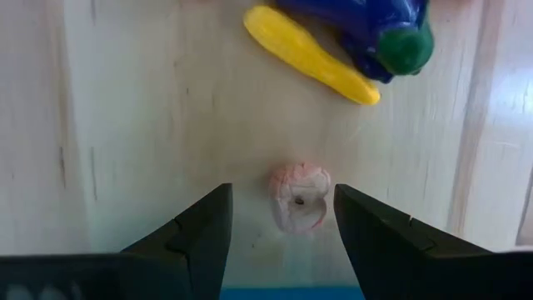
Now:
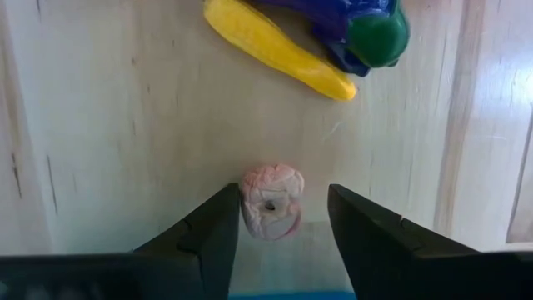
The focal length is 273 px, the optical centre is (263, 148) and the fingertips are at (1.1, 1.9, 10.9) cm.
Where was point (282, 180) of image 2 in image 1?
[310, 177]
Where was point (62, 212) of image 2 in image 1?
[100, 204]
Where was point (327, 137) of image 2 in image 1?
[351, 139]
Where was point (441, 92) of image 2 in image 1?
[458, 99]
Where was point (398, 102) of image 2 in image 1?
[417, 108]
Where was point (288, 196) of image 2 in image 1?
[316, 192]
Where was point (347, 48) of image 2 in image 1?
[374, 57]
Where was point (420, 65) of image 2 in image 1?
[439, 74]
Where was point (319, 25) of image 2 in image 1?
[349, 35]
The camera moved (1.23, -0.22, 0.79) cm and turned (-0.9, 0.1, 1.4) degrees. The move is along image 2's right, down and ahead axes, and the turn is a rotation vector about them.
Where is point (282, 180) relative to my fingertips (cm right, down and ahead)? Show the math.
In image 1: (310, 177)
Lens distortion: small
With the camera's turn undone = (310, 177) rotated by (0.9, -0.1, -1.4) degrees = (310, 172)
Disparity in x = 310 − 282 = 28 px
Pixels from centre = 310 − 263 = 47 px
Depth = (focal length × move right − pixels from centre × move ahead) / disparity = (273 × 1.23 − 47 × 0.79) / 28 = (335.79 − 37.13) / 28 = 298.66 / 28 = 10.7 cm
Right of the camera = (x − centre x) × depth / focal length = (282 − 263) × 10.7 / 273 = 0.7 cm
Down from the camera = (y − centre y) × depth / focal length = (180 − 148) × 10.7 / 273 = 1.3 cm
From the fingertips = (right, down, depth) − fingertips = (0.7, 1.3, 10.7) − (1.1, 1.9, 10.9) = (-0.4, -0.6, -0.2) cm
If I closed now, would that point be between the fingertips? yes
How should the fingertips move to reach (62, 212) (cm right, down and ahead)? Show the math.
In image 1: (100, 204)
Lens distortion: small
With the camera's turn undone = (100, 204) rotated by (0.9, -0.1, -1.4) degrees = (101, 204)
Disparity in x = 101 − 62 = 39 px
Pixels from centre = 101 − 263 = -162 px
Depth = (focal length × move right − pixels from centre × move ahead) / disparity = (273 × 1.23 − (-162) × 0.79) / 39 = (335.79 − (-127.98)) / 39 = 463.77 / 39 = 11.9 cm
Right of the camera = (x − centre x) × depth / focal length = (62 − 263) × 11.9 / 273 = -8.8 cm
Down from the camera = (y − centre y) × depth / focal length = (212 − 148) × 11.9 / 273 = 2.8 cm
From the fingertips = (right, down, depth) − fingertips = (-8.8, 2.8, 11.9) − (1.1, 1.9, 10.9) = (-9.9, 0.9, 1.0) cm
If I closed now, would that point be between the fingertips? no
